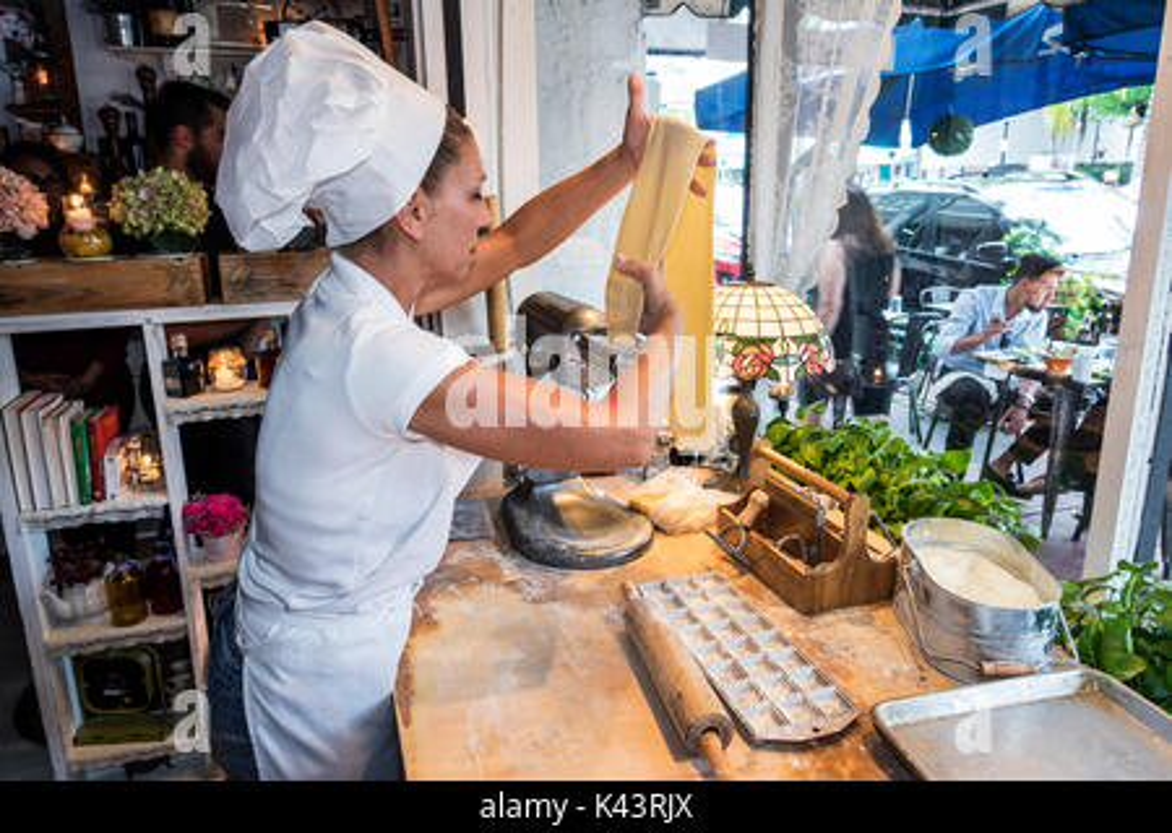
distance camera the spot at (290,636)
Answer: Approx. 55.8 inches
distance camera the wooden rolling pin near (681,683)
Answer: Approx. 50.7 inches
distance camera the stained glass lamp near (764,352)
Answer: Approx. 75.7 inches
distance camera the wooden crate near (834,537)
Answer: Approx. 62.7 inches
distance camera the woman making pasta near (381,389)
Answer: Approx. 48.9 inches
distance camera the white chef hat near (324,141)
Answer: Approx. 49.1 inches
